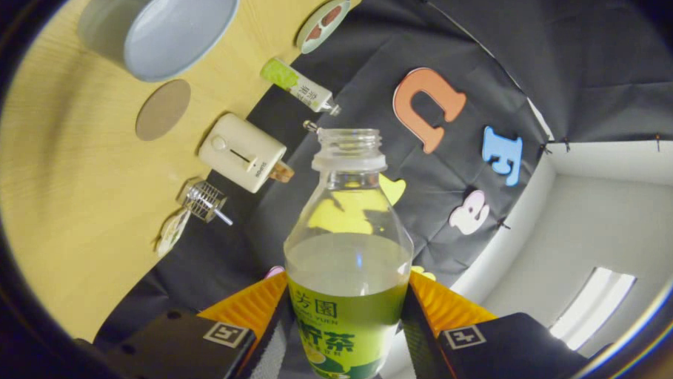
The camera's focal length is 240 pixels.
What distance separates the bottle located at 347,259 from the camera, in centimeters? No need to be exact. 10 centimeters.
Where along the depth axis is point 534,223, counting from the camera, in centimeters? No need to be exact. 131 centimeters.
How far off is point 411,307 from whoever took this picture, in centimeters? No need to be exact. 10 centimeters.
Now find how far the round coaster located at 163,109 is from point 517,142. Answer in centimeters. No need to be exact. 144 centimeters.
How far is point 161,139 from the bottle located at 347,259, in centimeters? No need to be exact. 44 centimeters.
